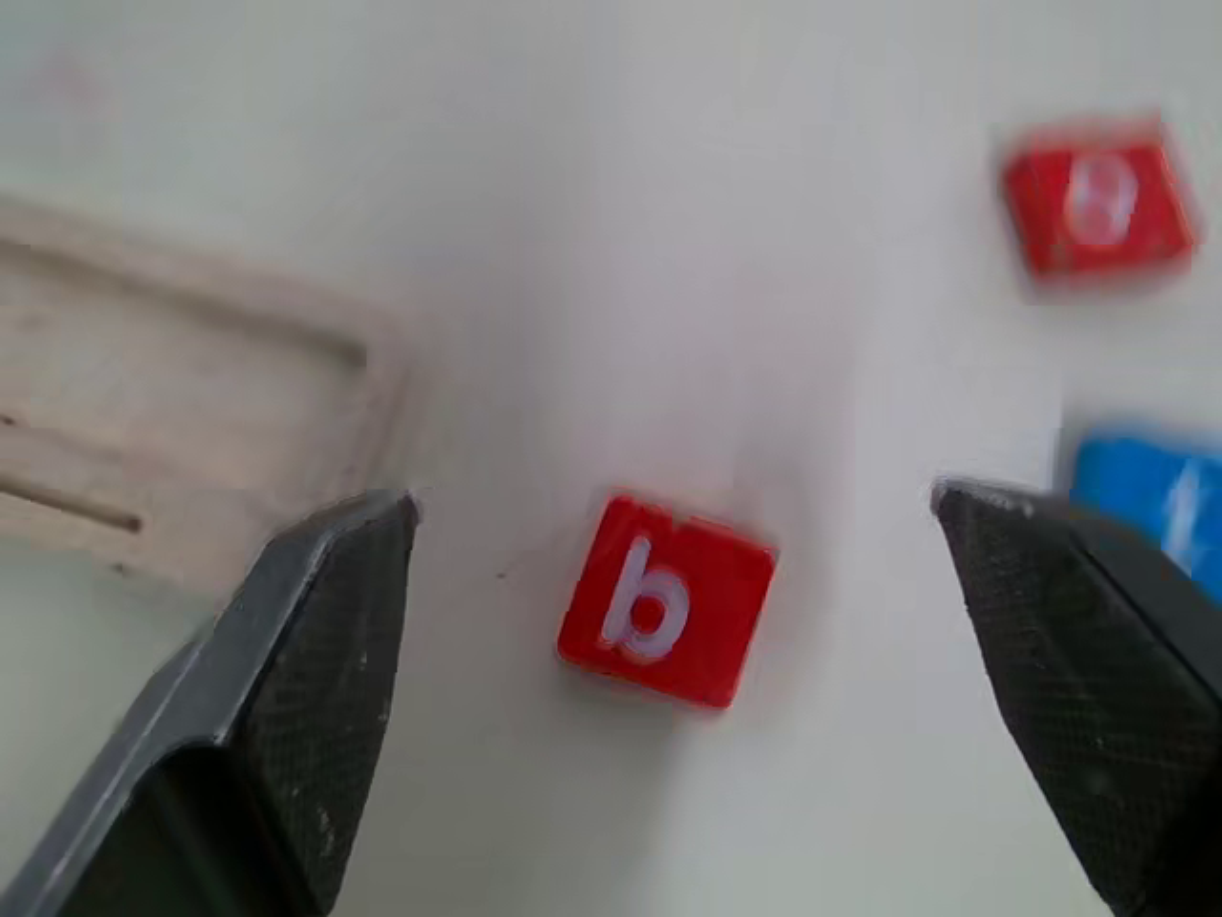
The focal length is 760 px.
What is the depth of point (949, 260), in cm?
14.7
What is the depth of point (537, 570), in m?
0.13
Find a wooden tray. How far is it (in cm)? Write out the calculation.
Location: (193, 400)
Endpoints: (121, 568), (212, 258)
Size in the image = √((212 − 121)² + (568 − 258)²) = 323 px
True size ≈ 5.9 cm
Depth = focal length × true size / size in the image = 760 × 5.9 / 323 = 13.9 cm
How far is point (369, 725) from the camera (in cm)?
7.9
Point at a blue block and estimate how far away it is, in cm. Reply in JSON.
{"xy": [1156, 486], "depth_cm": 13.1}
